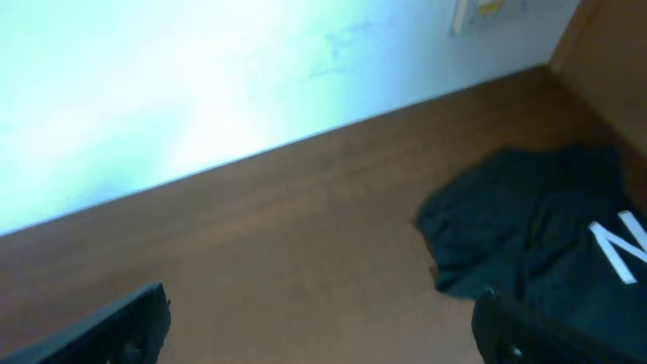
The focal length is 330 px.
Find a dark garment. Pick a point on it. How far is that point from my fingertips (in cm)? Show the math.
Where the fingertips would meet: pixel (319, 301), depth ≈ 9.5 cm
Dark garment: pixel (503, 222), depth ≈ 47.6 cm
Forward = object depth - fingertip depth = 47.6 - 9.5 = 38.1 cm
Right of the fingertips ≈ 26.8 cm
Down from the fingertips ≈ 2.7 cm
Straight-line distance = √(forward² + right² + down²) = √(38.1² + 26.8² + 2.7²) = 46.7 cm
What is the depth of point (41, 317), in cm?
48.8
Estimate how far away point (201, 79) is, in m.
0.454
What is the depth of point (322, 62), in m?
0.489
